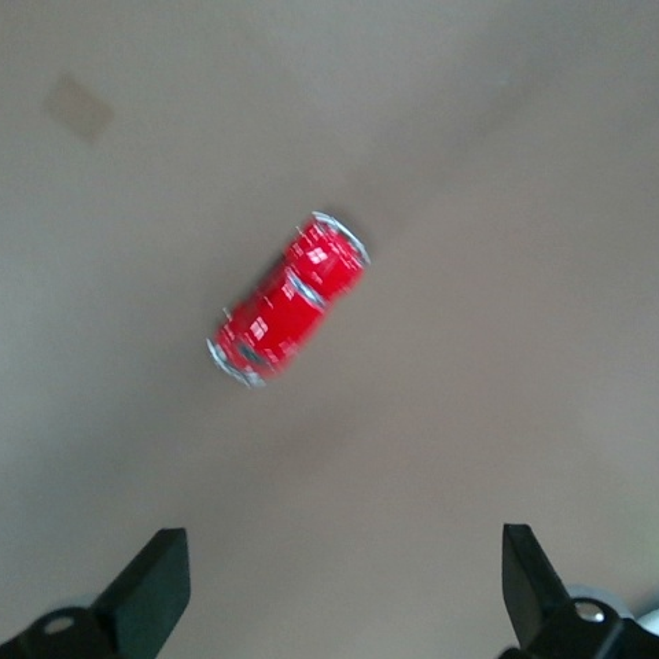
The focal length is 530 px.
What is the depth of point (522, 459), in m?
0.437
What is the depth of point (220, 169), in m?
0.308
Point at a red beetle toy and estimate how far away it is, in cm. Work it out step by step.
Position in the image: (262, 332)
Edge pixels: (225, 371), (350, 233)
Size in pixels = √((350 − 225)² + (371 − 233)²) = 186 px
Real size ≈ 12.0 cm
Depth = focal length × real size ÷ size in pixels = 530 × 12.0 ÷ 186 = 34.2 cm
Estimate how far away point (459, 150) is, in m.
0.337
